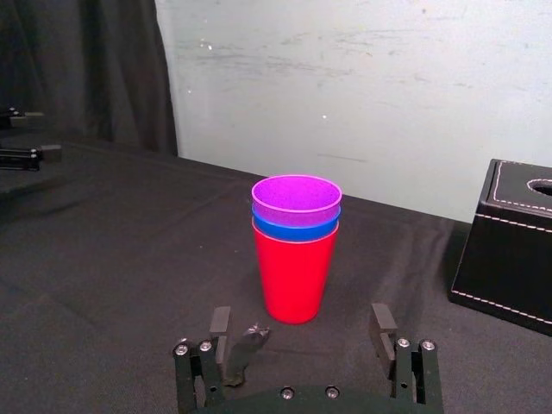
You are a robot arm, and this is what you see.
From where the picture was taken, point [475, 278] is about 27.1 centimetres away.
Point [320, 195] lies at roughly 26.0 centimetres from the camera.
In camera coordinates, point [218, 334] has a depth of 15.9 centimetres.
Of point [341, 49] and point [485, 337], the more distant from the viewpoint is point [341, 49].
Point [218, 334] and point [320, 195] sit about 13.6 centimetres from each other.
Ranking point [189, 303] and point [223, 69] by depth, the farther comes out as point [223, 69].
